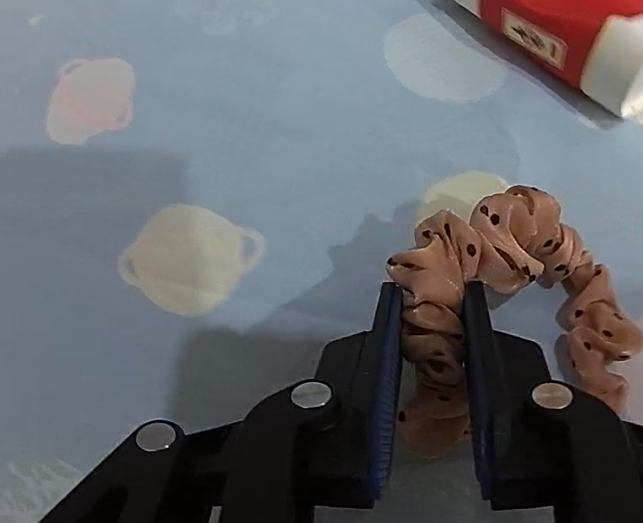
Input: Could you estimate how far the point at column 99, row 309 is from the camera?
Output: roughly 14.6 centimetres
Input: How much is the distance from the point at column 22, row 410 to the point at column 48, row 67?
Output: roughly 13.4 centimetres
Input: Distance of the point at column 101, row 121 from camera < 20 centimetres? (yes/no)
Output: yes
